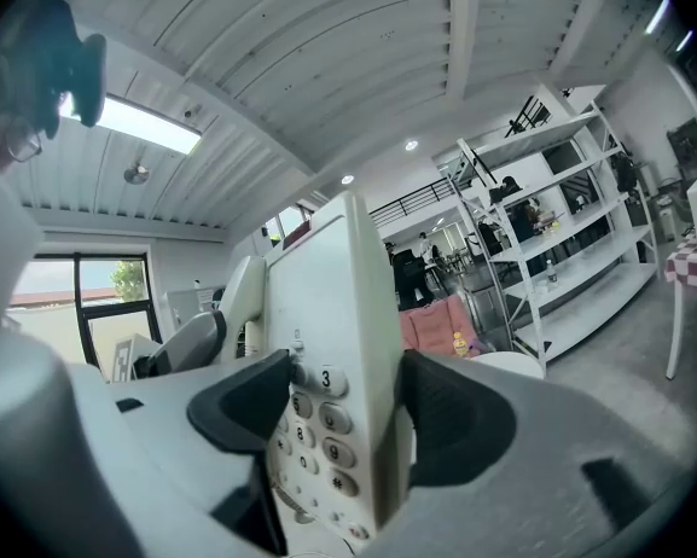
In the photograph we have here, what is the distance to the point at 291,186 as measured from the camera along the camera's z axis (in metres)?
2.061

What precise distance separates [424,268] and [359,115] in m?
1.989

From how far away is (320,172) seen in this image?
193.9 centimetres

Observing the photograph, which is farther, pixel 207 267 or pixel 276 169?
pixel 207 267

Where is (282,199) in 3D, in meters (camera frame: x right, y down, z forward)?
(-0.865, -1.020, 2.139)

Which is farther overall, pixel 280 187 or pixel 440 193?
pixel 440 193

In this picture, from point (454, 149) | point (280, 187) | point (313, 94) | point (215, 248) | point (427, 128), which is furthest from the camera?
point (454, 149)

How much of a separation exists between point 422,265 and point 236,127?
251.2 centimetres

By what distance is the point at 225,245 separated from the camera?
8.641 ft

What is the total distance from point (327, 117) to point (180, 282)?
8.563 feet

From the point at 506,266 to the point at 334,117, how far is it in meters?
3.670

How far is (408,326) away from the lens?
5.634 feet

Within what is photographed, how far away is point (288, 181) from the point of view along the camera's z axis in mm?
2060

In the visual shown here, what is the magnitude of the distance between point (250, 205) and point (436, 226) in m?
6.674

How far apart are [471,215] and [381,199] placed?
5967mm

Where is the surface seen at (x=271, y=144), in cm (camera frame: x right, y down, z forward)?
(-69.3, -119.5, 129.4)

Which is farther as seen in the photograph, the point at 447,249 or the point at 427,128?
the point at 447,249

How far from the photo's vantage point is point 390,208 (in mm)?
6980

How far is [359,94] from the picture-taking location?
1218 mm

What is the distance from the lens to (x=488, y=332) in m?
1.643

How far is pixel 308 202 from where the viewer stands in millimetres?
6398

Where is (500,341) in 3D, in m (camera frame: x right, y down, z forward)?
(1.612, 0.693, 1.589)

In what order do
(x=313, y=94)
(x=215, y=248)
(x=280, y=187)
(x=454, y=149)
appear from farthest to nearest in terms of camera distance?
(x=454, y=149) > (x=215, y=248) > (x=280, y=187) > (x=313, y=94)
